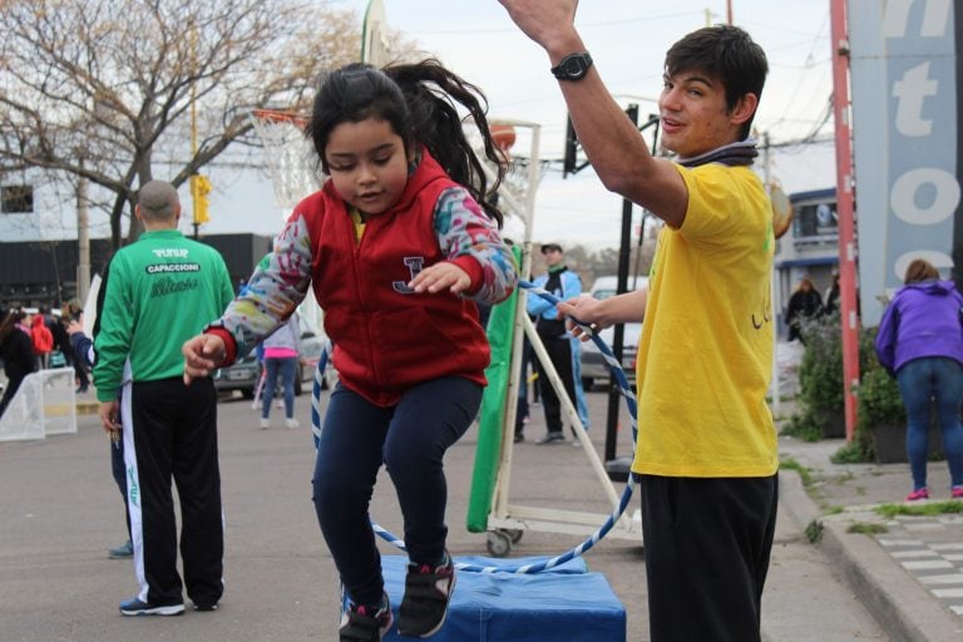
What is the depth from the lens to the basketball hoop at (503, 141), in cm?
917.2
